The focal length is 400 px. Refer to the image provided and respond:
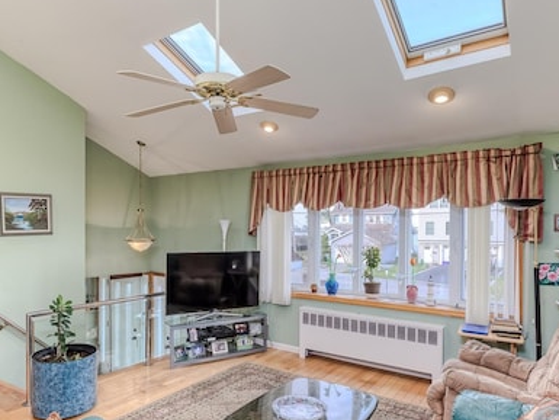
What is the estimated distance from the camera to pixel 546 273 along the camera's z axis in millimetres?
3690

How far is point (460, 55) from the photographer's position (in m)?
3.14

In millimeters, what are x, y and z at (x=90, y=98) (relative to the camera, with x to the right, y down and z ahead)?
(-2060, -1196, 4370)

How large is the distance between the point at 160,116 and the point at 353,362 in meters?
3.54

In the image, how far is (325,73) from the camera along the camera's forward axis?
3.39 m

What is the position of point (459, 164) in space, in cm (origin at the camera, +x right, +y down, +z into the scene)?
(170, -41, 402)

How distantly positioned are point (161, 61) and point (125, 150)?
2380 millimetres

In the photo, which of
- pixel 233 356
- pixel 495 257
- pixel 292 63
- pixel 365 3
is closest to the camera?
pixel 365 3

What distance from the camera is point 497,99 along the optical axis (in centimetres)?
343

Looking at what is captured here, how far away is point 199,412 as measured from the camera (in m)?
3.23

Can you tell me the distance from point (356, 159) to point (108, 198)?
3.69m

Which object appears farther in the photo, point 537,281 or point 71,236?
point 71,236

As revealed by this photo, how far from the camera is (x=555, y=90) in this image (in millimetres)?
3239

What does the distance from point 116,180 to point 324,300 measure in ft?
11.8

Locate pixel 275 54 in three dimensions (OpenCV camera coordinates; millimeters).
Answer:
(-48, -1187, 3241)

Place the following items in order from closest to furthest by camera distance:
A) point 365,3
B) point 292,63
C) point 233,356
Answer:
point 365,3 → point 292,63 → point 233,356

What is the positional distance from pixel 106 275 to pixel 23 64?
10.1 ft

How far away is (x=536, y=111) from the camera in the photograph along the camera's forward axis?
3504 mm

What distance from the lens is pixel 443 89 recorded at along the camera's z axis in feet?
11.1

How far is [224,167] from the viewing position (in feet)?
18.5

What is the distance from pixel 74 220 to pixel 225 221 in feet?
6.19

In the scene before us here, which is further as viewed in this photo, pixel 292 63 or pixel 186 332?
pixel 186 332

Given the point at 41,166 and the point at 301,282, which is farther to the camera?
the point at 301,282
